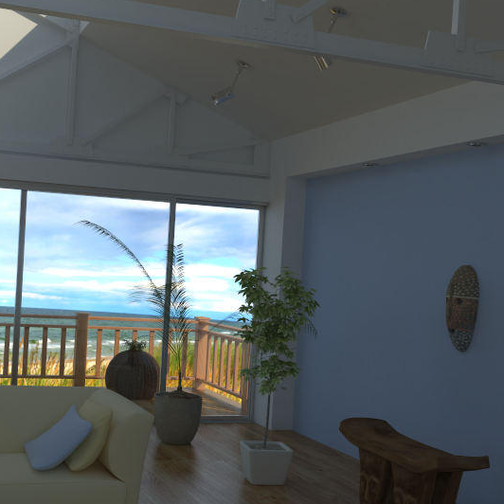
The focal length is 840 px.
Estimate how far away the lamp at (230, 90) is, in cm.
613.7
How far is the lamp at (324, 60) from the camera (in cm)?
482.0
